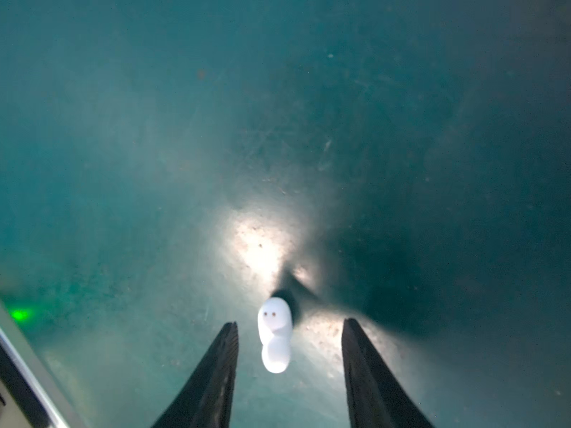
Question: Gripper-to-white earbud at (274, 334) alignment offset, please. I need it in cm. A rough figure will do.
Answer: left: 0, down: 1

